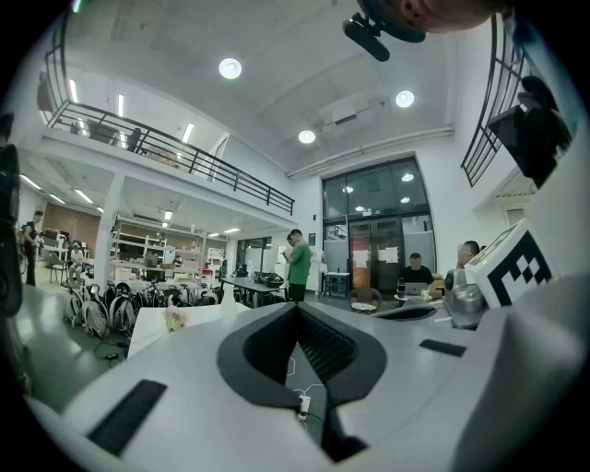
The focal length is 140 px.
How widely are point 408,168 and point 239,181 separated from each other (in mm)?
5360

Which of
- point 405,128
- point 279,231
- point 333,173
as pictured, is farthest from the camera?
point 279,231

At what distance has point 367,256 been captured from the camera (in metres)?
3.945

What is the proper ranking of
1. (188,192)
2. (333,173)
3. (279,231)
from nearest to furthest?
(188,192)
(333,173)
(279,231)

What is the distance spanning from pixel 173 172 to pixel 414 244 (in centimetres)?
611.8

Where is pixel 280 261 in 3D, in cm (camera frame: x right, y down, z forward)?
(-51.4, 94.8, 504.3)

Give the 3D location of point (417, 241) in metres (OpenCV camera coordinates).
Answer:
(3.429, 0.180, 3.176)

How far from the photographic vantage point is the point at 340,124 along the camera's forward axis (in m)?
3.505

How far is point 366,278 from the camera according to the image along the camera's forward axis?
3840 mm

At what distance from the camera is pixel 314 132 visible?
3.917 m

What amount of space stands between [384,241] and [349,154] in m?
3.068

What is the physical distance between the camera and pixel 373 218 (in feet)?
13.136

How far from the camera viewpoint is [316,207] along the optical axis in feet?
16.285

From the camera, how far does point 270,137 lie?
4.418m

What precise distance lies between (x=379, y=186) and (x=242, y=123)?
4813 mm

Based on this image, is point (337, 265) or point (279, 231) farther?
point (279, 231)

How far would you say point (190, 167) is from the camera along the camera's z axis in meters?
2.620

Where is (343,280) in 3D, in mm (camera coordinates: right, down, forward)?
(1523, 1417, 4127)

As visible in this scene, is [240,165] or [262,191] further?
[262,191]

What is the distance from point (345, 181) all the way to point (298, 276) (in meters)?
4.205

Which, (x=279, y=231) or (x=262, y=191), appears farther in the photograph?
(x=279, y=231)

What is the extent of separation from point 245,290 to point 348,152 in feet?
16.498

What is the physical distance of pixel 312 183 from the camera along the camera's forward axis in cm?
523.2
